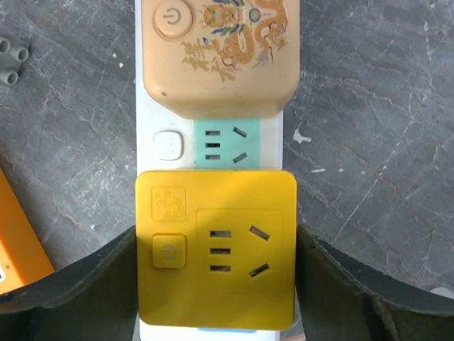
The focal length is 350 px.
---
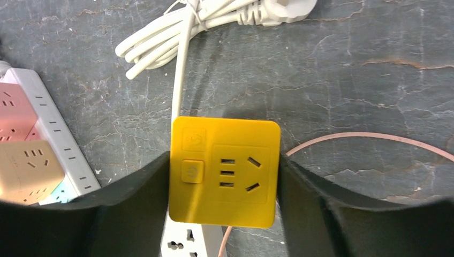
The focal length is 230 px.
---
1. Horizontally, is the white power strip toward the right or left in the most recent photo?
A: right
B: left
B
